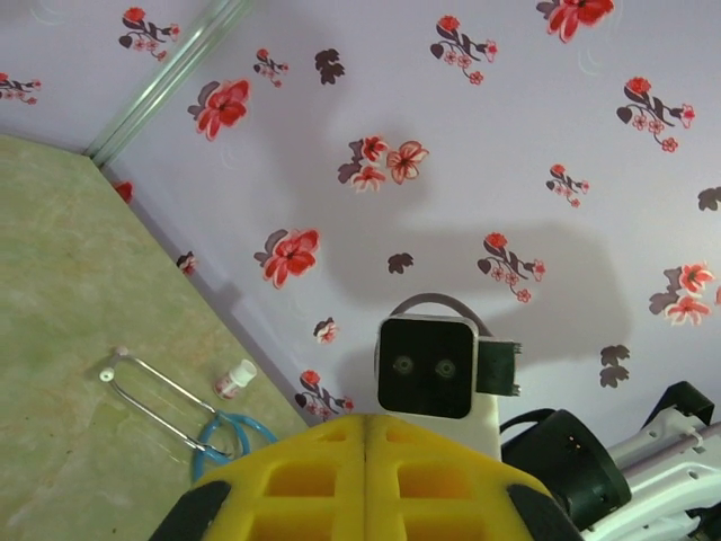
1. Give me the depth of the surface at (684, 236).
About 62.6 centimetres.
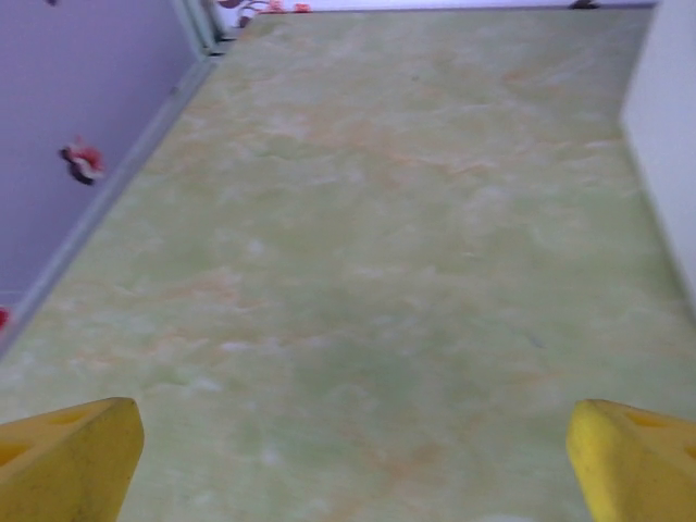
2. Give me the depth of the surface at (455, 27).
About 40.7 centimetres.
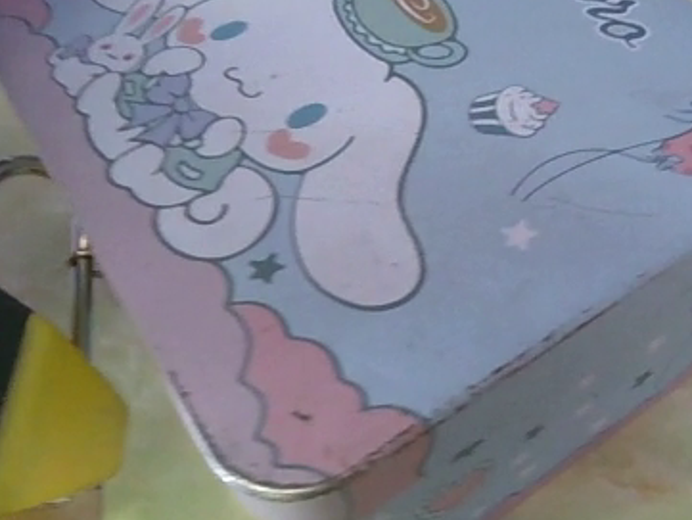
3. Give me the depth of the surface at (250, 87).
About 15.3 centimetres.
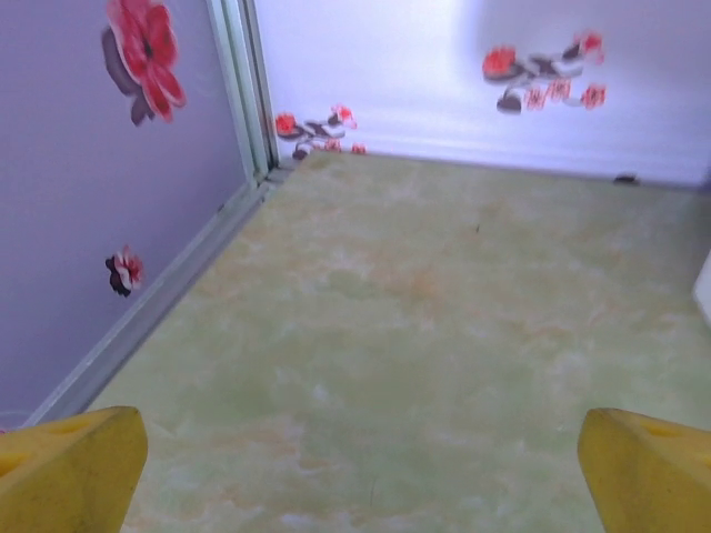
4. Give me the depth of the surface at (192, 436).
About 24.5 centimetres.
